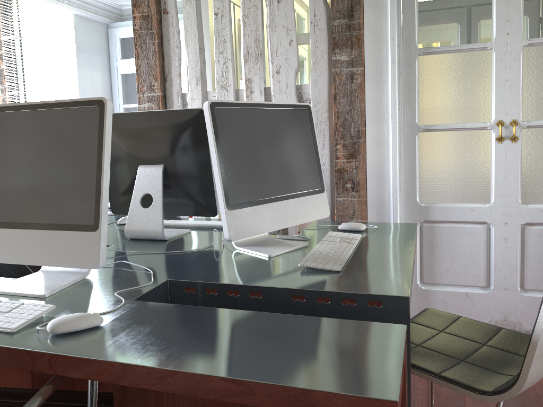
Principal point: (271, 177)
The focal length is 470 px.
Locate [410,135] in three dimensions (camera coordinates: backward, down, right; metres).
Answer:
(-2.58, -0.23, 0.77)

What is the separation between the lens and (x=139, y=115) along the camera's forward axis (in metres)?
1.78

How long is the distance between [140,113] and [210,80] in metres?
1.49

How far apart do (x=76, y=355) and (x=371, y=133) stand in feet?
6.76

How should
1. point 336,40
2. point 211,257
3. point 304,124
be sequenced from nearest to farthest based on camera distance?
point 211,257 → point 304,124 → point 336,40

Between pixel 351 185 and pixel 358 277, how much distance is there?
1.49 m

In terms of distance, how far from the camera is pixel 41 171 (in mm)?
1189

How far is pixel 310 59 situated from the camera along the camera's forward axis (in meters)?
5.06

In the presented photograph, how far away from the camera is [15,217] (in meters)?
1.20

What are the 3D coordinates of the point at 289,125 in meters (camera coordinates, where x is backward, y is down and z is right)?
(-1.60, -0.18, 0.06)

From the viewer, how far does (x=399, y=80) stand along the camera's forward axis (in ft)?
8.28

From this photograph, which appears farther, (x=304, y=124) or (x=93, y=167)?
(x=304, y=124)

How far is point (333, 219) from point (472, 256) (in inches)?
30.7

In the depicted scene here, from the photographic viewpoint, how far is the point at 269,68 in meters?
2.81

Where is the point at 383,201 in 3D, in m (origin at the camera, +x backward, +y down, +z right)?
(-2.62, 0.14, 0.62)

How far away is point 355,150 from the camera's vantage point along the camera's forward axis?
2.64 m

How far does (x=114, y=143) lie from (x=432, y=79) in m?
1.68

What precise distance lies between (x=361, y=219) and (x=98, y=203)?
1.81 meters

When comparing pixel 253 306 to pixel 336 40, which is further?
pixel 336 40

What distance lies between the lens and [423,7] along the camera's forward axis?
2.51 metres

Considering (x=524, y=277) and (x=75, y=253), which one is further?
(x=524, y=277)

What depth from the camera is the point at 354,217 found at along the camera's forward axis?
8.79ft

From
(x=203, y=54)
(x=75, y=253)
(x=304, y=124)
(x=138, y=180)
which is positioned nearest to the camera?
(x=75, y=253)
